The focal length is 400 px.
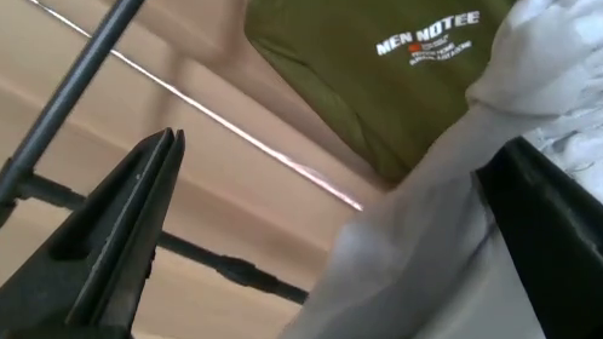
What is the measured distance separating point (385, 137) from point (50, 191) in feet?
1.90

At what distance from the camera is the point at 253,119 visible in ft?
2.29

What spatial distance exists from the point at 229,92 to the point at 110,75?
0.606ft

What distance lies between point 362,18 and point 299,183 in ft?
1.16

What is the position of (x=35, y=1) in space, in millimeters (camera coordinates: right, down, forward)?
(-359, -227, 510)

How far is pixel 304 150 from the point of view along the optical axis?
2.540ft

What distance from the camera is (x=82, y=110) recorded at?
23.23 inches

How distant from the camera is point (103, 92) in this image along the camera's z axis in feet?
1.93

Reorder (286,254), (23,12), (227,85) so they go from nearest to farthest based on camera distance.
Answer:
(23,12), (227,85), (286,254)

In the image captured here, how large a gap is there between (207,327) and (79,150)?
0.46 metres

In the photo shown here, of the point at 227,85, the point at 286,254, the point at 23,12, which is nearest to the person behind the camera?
the point at 23,12

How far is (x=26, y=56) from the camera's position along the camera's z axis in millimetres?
528

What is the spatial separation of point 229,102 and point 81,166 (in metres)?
0.26

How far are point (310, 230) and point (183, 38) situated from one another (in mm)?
475

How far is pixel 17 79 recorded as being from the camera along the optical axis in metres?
0.53

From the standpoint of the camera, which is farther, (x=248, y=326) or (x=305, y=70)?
(x=248, y=326)

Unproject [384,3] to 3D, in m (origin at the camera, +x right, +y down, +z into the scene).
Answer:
(0.116, -0.234, 0.540)

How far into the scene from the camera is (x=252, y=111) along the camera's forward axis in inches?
27.29

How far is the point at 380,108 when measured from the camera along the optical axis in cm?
73.1

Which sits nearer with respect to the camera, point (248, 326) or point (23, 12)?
point (23, 12)

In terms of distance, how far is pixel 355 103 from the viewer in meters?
0.73

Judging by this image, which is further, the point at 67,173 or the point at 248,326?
the point at 248,326

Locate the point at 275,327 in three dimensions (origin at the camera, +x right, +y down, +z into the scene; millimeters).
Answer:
(-63, 375, 941)
